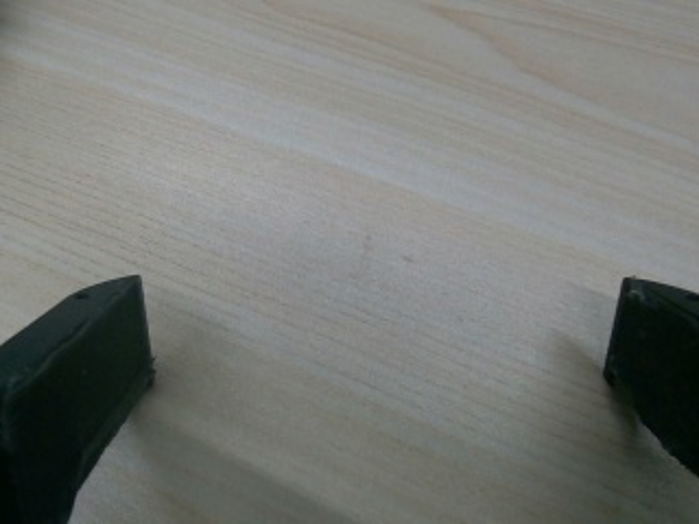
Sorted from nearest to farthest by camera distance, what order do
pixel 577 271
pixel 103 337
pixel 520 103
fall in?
pixel 103 337 < pixel 577 271 < pixel 520 103

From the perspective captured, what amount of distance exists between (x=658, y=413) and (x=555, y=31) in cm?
11.9

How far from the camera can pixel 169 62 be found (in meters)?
0.137

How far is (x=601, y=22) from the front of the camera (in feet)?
0.488

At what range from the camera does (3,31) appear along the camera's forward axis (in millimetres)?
142

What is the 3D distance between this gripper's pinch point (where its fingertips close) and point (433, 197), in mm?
27

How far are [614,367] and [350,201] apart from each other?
0.066 meters

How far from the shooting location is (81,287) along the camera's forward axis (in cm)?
10.4

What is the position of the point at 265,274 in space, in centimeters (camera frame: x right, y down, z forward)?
(-1.9, 0.3, 10.6)

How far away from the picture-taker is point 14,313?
0.330 feet

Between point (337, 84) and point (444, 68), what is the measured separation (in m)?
0.032

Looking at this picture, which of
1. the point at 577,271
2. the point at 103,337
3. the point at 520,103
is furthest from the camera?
the point at 520,103

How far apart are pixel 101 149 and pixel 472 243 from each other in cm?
9.7

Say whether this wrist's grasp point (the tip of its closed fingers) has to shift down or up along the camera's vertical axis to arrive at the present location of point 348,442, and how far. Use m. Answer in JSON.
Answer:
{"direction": "down", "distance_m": 0.028}

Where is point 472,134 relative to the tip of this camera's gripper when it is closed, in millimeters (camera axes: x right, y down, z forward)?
(27, -40, 14)

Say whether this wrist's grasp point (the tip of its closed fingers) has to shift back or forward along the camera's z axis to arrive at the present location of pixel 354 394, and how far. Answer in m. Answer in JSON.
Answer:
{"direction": "back", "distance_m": 0.018}

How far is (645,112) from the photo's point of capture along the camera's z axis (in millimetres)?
132

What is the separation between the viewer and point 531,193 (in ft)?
0.389

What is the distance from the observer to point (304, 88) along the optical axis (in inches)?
5.24

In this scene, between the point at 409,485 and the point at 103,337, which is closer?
the point at 103,337

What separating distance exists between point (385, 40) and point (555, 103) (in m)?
0.053

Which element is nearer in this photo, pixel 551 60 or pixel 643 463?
pixel 643 463

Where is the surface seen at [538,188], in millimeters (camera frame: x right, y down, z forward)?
(47, -18, 119)

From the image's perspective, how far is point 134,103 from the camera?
0.129 meters

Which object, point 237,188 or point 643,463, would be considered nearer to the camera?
point 643,463

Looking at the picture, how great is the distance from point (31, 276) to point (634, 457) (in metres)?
0.131

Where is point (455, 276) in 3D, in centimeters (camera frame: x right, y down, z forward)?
(2.4, 0.3, 10.8)
